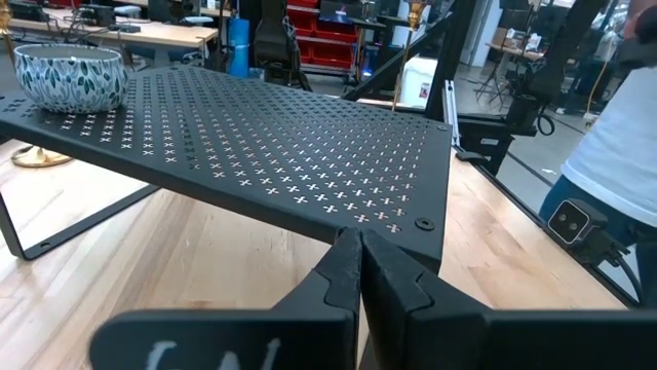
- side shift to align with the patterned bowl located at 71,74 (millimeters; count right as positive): -175
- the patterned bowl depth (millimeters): 208
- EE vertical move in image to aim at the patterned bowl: up
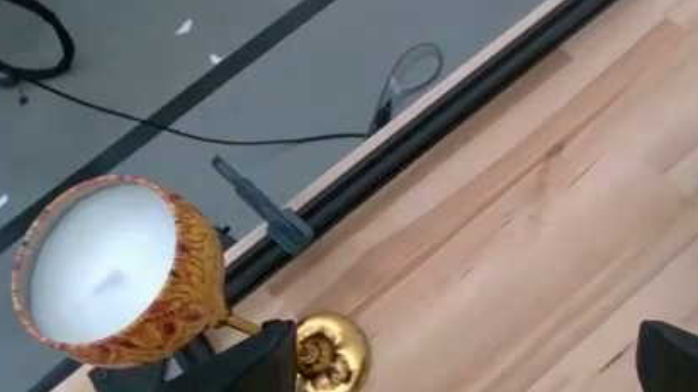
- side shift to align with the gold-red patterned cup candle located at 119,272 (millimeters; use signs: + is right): -108
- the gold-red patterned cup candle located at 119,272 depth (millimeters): 176
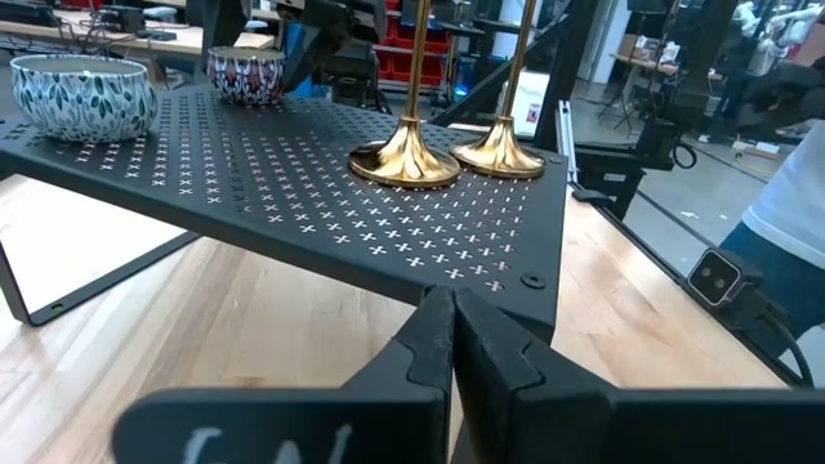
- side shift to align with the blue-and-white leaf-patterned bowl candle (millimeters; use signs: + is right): -178
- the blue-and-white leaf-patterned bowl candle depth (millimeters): 208
